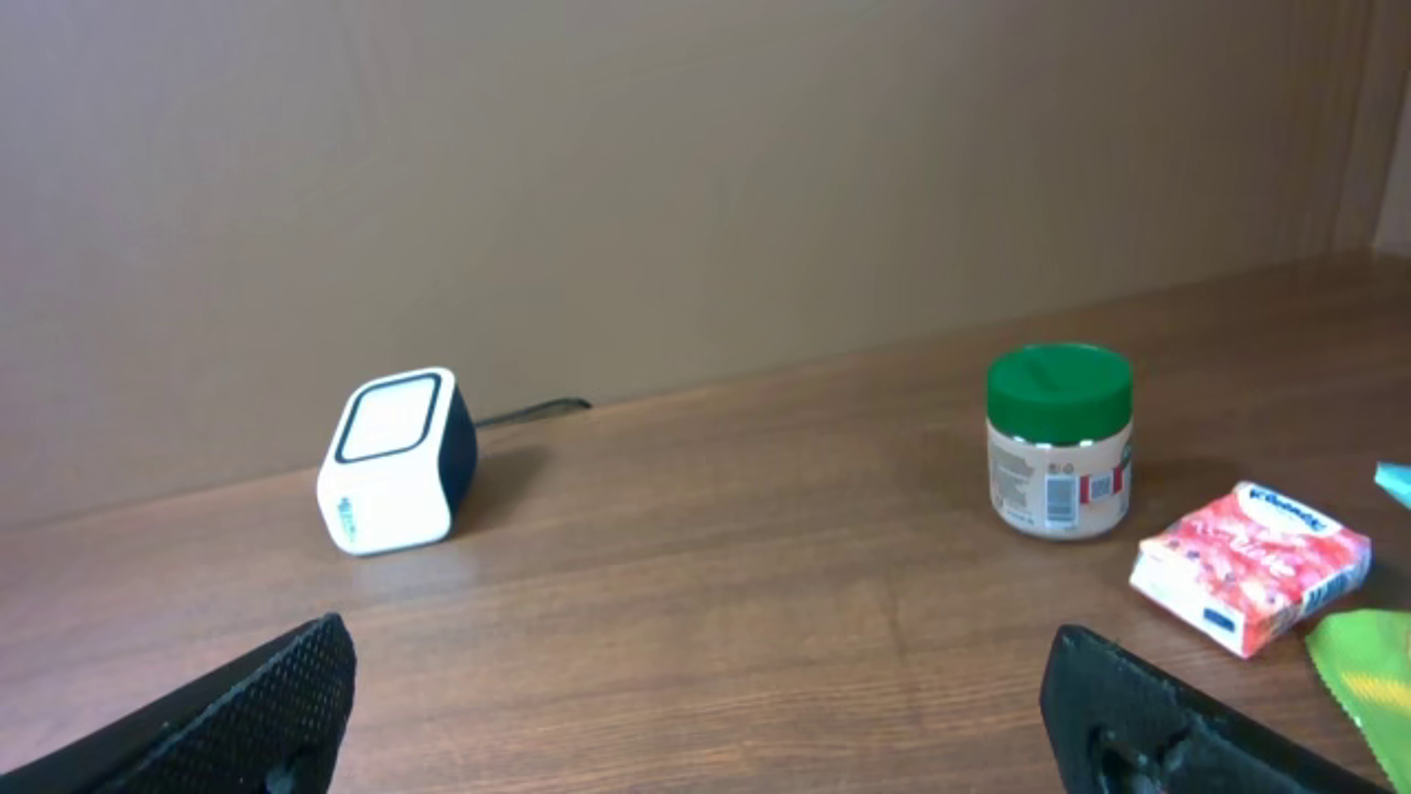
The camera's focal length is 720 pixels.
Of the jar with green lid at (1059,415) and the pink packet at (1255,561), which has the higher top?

The jar with green lid

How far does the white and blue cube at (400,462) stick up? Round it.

8 cm

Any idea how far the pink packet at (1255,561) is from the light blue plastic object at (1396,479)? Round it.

8 cm

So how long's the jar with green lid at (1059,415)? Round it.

10 cm

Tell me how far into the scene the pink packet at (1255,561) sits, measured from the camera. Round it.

29 cm

